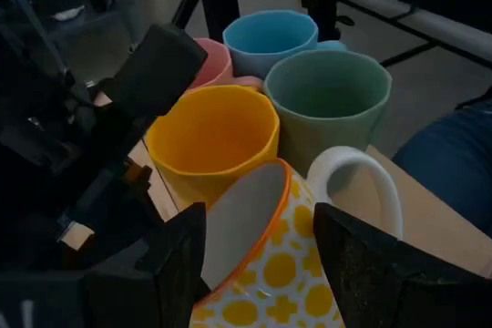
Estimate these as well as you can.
In the end effector's own frame, reaching the yellow dotted mug located at (264,277) takes a move of 0.001m left, 0.017m down and 0.012m back.
